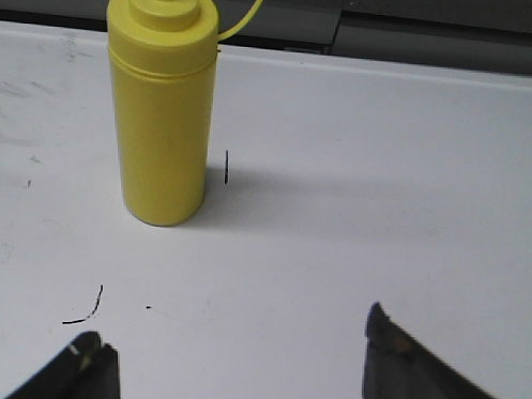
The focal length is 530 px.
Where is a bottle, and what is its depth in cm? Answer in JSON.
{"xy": [163, 22], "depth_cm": 27.0}
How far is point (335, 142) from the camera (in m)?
0.48
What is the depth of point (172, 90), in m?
0.29
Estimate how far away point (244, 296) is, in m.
0.38
